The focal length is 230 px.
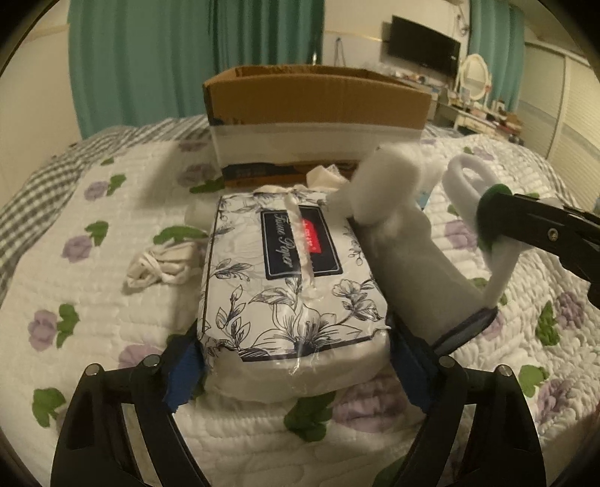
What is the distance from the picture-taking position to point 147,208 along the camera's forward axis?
211 mm

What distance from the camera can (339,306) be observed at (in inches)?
3.50

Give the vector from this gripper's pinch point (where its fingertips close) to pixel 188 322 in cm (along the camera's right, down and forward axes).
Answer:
(-7.0, 1.1, 0.2)

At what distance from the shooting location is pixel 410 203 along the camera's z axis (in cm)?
11.7

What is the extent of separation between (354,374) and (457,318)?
0.06 meters

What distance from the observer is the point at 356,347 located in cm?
8.0

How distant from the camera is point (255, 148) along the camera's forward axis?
0.628ft

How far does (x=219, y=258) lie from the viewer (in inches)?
4.12

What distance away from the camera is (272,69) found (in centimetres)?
26.5

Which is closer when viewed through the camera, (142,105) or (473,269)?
(473,269)

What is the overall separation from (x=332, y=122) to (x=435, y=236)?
5.72 inches

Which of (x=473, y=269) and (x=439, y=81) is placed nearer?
(x=473, y=269)

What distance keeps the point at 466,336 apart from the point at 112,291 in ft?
0.80

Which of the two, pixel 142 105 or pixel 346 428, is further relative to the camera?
pixel 142 105

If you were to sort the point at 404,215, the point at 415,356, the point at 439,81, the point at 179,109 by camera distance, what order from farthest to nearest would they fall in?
the point at 439,81, the point at 179,109, the point at 404,215, the point at 415,356

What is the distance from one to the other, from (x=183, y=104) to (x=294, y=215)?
1545 millimetres

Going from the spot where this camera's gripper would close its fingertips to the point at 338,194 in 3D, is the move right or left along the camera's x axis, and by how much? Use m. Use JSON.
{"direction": "right", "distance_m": 0.025}

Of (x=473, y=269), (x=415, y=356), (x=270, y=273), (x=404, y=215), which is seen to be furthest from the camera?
(x=473, y=269)

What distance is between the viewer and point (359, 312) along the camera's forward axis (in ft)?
0.29

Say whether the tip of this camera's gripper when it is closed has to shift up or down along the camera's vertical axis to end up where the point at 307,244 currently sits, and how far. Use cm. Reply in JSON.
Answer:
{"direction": "up", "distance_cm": 3.9}

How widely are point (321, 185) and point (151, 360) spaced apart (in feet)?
0.55

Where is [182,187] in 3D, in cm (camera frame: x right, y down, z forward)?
(-13.1, -7.4, 23.3)

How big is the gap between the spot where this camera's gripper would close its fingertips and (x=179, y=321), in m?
0.08

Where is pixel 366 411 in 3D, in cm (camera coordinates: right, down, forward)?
(4.0, 9.1, 10.5)

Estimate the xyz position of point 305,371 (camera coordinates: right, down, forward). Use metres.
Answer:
(0.003, 0.043, 0.077)

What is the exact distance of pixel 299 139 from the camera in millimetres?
189

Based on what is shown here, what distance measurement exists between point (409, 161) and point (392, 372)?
0.12 m
